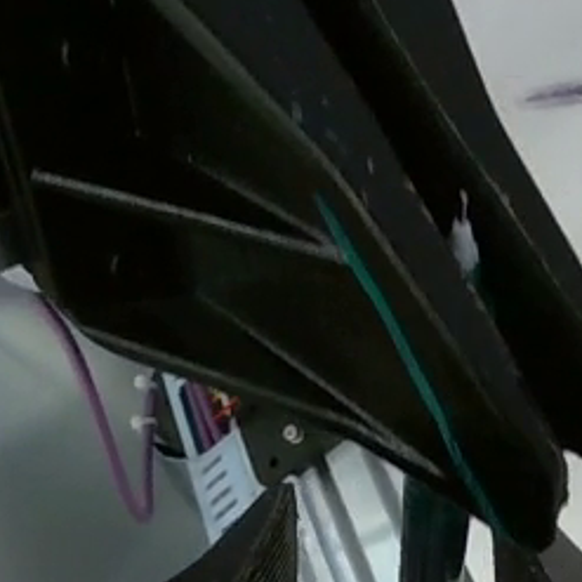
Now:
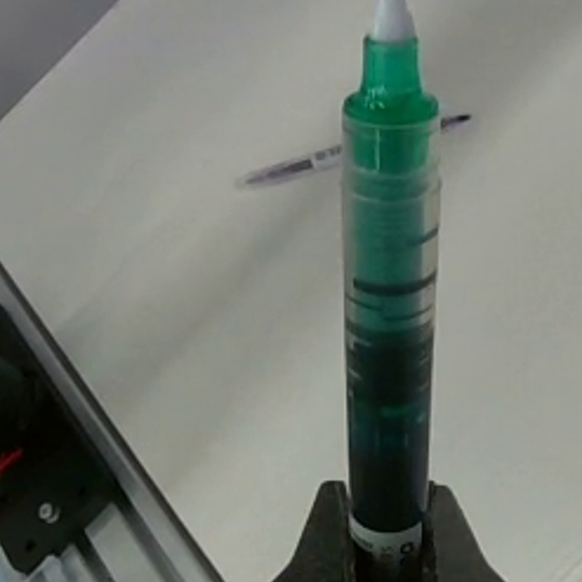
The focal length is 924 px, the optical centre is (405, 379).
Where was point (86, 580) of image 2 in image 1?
[320, 505]
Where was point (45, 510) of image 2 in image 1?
[290, 431]
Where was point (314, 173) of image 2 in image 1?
out of view
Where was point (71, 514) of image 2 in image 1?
[314, 440]
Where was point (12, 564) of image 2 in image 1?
[256, 474]
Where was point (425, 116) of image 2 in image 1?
moved
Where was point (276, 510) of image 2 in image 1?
hidden
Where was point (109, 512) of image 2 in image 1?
[349, 445]
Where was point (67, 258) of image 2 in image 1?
hidden
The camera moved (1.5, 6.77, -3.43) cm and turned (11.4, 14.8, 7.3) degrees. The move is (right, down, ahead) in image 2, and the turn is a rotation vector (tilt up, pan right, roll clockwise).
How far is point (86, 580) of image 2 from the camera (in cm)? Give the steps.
Same point in image 1: (320, 505)
Lens distortion: small
Without the rotation = (320, 505) rotated by (-11.4, -14.8, -7.3) degrees = (88, 742)
Parallax in y = 742 − 580 = 162 px
Pixels from centre = 742 − 379 = 363 px
Depth = (focal length × move down − pixels from centre × move ahead) / parallax = (924 × 6.77 − 363 × (-3.43)) / 162 = (6255.48 − (-1245.09)) / 162 = 7500.57 / 162 = 46.3 cm
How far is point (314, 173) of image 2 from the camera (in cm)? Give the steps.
Same point in image 1: out of view, so can't triangulate
Depth ≈ 52.7 cm
